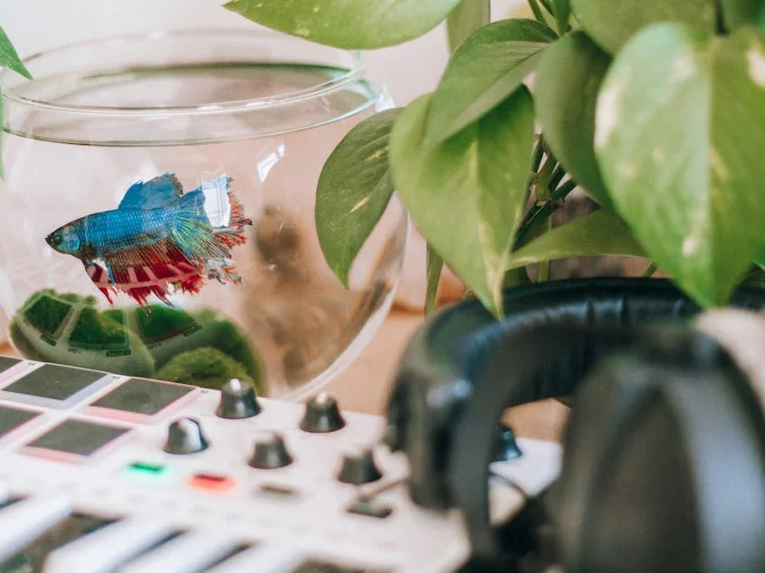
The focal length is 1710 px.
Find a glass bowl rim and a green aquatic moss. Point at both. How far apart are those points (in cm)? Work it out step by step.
Glass bowl rim: pixel (205, 108), depth ≈ 61.9 cm
Green aquatic moss: pixel (134, 339), depth ≈ 64.1 cm
Gap in the image plane ≈ 8.8 cm
Depth gap = 64.1 − 61.9 = 2.2 cm
Straight-line distance = √(gap in the image plane² + depth gap²) = √(8.8² + 2.2²) = 9.1 cm
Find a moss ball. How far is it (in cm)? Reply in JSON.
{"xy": [203, 368], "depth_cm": 64.7}
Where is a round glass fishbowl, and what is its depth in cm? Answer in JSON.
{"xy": [179, 212], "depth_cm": 62.0}
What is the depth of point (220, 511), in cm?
52.1
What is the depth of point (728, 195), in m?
0.47
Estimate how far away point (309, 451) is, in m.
0.55
